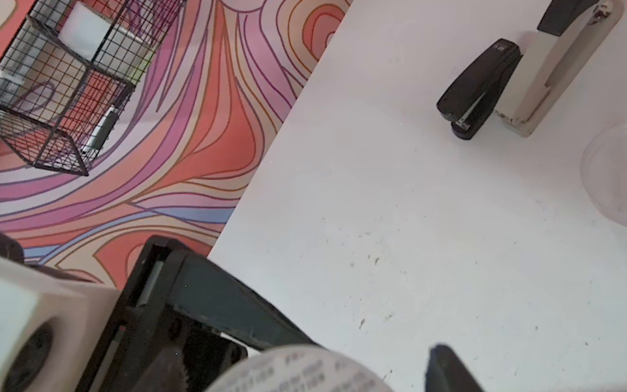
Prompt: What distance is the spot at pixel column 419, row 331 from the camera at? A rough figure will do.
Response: 46 cm

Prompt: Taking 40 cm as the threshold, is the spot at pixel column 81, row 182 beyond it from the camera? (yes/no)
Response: yes

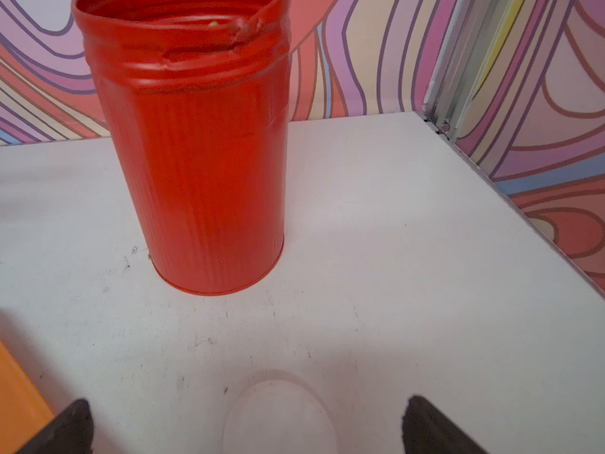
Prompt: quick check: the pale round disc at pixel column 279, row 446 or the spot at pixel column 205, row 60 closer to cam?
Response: the spot at pixel column 205, row 60

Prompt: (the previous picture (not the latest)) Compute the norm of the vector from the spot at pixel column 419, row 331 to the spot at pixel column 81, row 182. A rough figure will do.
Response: 53 cm

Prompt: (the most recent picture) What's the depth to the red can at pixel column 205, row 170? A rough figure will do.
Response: 15 cm

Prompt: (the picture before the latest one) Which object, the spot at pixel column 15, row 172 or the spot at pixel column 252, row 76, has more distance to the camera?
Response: the spot at pixel column 252, row 76

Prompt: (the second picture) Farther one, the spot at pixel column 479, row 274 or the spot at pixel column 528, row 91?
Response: the spot at pixel column 528, row 91

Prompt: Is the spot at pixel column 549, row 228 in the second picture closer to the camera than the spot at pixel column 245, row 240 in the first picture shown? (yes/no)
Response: yes

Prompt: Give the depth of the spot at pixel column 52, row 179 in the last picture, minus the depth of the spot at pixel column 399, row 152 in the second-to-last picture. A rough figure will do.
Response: -25 cm

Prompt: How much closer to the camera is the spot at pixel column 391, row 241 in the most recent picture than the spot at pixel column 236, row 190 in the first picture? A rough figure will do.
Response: 56 cm

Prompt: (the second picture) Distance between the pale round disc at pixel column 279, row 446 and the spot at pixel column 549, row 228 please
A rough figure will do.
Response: 34 cm

